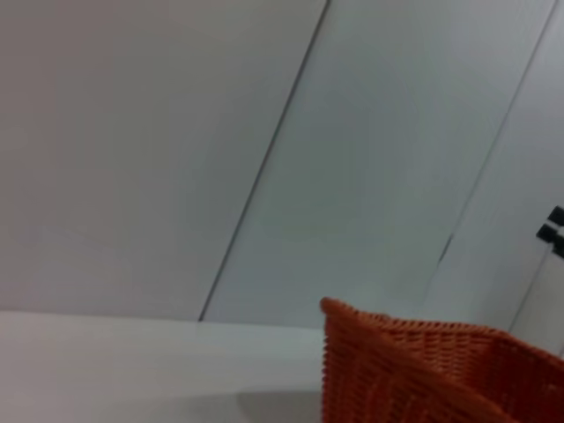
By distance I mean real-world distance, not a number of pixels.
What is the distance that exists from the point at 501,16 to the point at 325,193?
0.910 ft

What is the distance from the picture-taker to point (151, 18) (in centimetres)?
38.9

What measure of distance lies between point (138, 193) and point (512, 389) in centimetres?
39.6

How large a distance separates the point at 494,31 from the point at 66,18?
0.452 metres

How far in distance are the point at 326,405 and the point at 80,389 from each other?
16.3 cm

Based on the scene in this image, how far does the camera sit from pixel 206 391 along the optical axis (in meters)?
0.413

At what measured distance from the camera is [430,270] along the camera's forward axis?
72.7 cm

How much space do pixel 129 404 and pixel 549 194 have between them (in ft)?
2.335

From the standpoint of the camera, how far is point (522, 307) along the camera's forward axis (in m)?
0.900

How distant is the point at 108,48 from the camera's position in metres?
0.381

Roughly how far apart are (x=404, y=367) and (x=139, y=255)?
24.6cm

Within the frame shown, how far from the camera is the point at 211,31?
1.372 ft

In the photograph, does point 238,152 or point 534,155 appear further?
point 534,155

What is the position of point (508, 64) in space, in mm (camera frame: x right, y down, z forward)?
(272, -175, 636)

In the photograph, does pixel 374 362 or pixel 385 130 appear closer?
pixel 374 362

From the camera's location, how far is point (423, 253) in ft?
2.298

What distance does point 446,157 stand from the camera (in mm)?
647

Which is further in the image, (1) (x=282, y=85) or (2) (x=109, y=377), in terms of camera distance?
(1) (x=282, y=85)

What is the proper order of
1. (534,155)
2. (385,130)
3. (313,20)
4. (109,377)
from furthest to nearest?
1. (534,155)
2. (385,130)
3. (313,20)
4. (109,377)

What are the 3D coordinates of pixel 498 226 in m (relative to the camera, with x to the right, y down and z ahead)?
(0.319, 0.018, 0.776)

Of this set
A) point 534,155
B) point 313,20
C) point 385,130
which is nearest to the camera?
point 313,20

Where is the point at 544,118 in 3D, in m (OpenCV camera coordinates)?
(0.363, -0.129, 0.735)

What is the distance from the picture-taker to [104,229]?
430 millimetres
